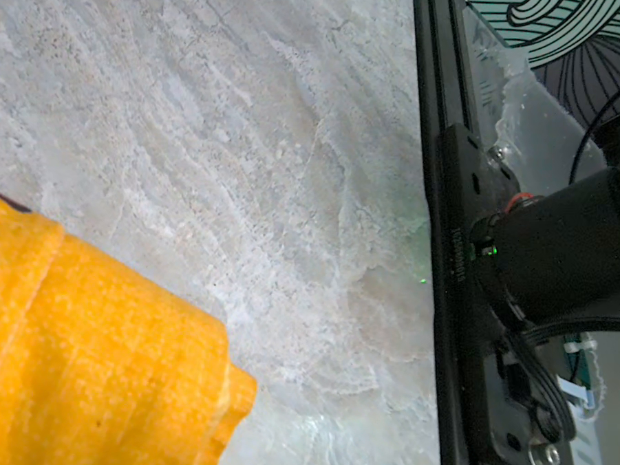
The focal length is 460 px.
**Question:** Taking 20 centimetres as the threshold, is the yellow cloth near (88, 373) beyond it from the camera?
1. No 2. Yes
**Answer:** 1. No

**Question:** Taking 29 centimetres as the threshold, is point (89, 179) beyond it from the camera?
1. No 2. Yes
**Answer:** 1. No

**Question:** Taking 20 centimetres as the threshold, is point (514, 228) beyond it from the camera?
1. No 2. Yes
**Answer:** 2. Yes

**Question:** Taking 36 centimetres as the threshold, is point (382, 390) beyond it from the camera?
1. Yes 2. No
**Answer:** 2. No

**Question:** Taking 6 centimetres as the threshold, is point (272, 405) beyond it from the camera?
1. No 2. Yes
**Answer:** 2. Yes

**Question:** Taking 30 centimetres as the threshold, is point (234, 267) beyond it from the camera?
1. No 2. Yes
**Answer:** 1. No

